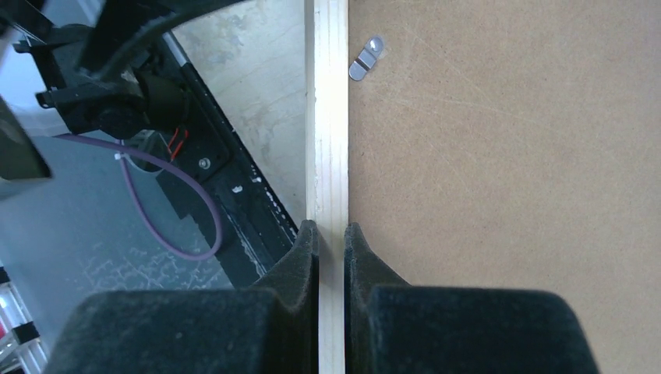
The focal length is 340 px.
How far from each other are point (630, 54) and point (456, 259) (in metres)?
0.19

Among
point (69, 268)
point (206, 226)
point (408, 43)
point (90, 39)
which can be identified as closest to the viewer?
point (90, 39)

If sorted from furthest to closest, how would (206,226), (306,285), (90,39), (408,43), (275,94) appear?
(206,226) → (275,94) → (408,43) → (90,39) → (306,285)

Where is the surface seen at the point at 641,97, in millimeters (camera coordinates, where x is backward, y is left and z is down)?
(-231, -210, -66)

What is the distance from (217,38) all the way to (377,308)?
43.2 cm

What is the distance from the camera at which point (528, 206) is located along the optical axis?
0.22m

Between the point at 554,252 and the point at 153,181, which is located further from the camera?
the point at 153,181

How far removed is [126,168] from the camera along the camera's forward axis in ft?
1.48

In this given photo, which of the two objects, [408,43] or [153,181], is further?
[153,181]

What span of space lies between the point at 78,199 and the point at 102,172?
0.07m

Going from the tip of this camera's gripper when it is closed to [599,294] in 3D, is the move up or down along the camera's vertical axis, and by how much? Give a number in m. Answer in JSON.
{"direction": "down", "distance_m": 0.056}

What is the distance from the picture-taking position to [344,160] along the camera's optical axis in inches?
5.67

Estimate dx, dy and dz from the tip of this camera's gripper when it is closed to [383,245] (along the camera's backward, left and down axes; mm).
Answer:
(-49, -29, 15)

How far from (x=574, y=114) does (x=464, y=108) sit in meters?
0.08

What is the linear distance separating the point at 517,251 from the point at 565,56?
0.441 feet

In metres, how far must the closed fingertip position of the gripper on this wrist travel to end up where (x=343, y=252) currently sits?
0.05

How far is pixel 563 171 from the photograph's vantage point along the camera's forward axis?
228 millimetres

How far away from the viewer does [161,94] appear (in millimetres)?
364

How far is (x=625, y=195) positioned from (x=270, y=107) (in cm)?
32.7

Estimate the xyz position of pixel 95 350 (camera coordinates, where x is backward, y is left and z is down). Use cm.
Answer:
(-3.0, 2.2, 1.4)

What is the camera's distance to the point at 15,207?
54.6 cm

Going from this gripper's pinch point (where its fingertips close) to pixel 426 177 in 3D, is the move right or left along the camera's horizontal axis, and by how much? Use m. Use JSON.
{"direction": "right", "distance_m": 0.057}

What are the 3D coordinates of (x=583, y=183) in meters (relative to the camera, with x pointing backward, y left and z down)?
(-0.231, -0.170, -0.006)

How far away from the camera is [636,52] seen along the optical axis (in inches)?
9.03

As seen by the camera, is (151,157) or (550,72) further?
(151,157)

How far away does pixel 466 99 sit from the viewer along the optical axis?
0.21 metres

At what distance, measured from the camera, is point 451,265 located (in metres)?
0.21
